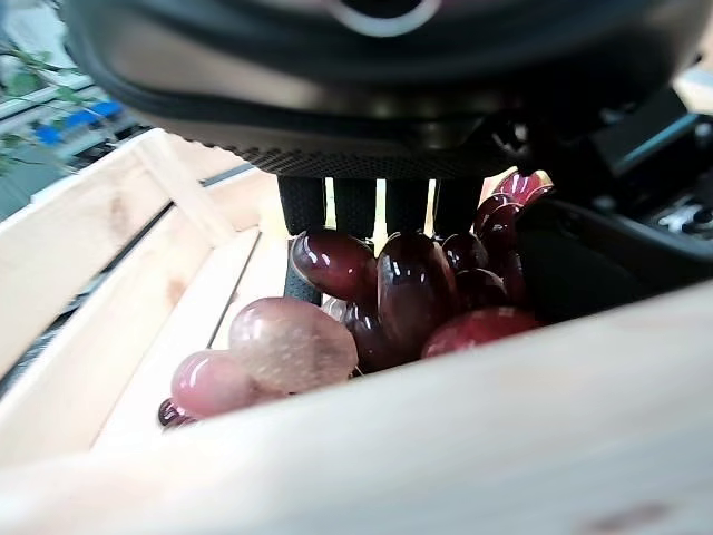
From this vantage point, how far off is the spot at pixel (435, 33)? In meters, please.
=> 0.043 m
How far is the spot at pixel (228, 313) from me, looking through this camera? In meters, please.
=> 0.253 m
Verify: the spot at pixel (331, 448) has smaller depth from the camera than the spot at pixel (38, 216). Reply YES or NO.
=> YES
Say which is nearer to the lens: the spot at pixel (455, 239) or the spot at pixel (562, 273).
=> The spot at pixel (562, 273)
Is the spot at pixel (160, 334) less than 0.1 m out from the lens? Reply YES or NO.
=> NO
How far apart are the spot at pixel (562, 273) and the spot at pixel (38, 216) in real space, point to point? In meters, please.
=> 0.301 m
